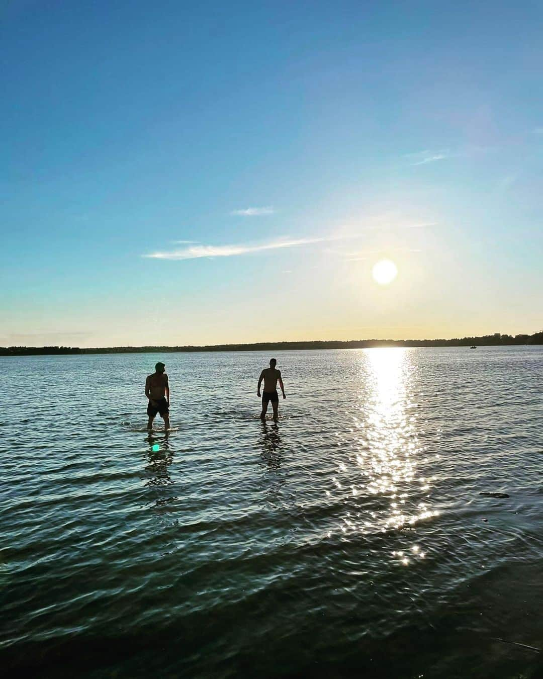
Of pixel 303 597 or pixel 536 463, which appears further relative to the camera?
pixel 536 463

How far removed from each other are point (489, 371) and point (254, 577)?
2514 inches

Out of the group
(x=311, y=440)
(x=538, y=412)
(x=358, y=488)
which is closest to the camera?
(x=358, y=488)

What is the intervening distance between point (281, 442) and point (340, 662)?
12.9 metres

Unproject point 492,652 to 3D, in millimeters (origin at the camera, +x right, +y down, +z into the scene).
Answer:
(2660, 3753, 5254)

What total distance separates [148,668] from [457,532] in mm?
6301

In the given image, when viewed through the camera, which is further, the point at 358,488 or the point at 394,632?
the point at 358,488

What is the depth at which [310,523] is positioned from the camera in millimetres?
9297

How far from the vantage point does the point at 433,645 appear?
5391 mm

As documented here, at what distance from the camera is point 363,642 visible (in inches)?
216

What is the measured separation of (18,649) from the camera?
5398 mm

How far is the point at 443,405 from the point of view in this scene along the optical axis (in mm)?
29484

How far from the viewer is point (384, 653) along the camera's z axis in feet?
17.3

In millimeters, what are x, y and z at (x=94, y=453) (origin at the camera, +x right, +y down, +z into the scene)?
(-6590, 4253, 16266)

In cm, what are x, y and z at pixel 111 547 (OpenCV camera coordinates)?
(-305, 395, 832)

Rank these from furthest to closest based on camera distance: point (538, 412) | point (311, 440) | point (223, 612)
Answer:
point (538, 412) > point (311, 440) > point (223, 612)

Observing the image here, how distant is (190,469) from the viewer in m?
13.8

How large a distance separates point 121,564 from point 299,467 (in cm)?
732

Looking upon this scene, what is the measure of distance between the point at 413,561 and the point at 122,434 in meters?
15.8

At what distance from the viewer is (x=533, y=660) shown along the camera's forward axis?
5098mm

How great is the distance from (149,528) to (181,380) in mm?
50129

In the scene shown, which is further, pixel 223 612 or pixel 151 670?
pixel 223 612

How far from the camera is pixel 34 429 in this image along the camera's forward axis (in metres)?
21.7
